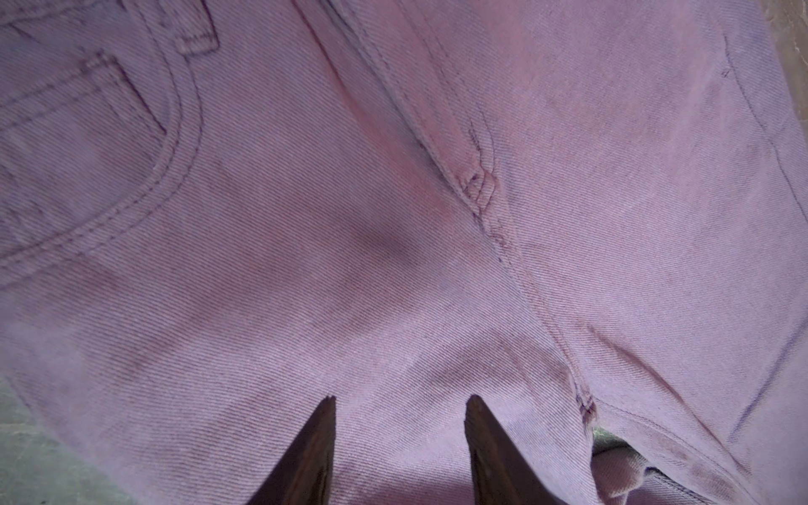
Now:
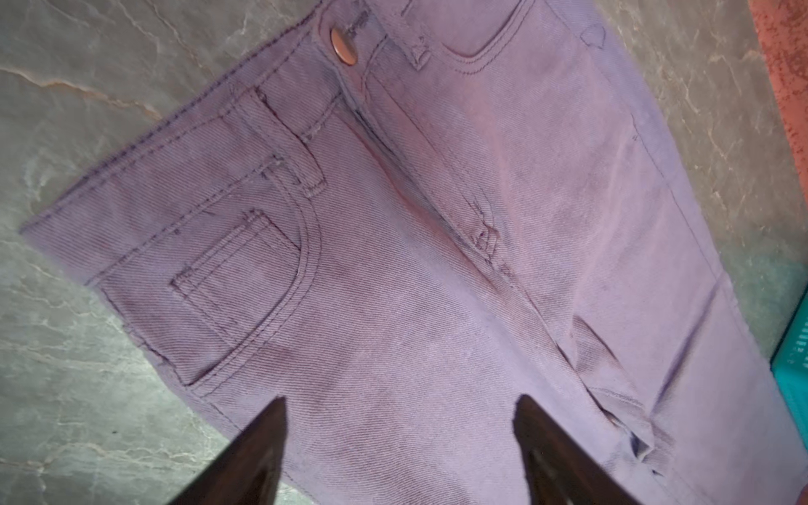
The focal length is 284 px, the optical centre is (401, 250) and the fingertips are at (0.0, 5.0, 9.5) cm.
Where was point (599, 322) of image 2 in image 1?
[658, 327]
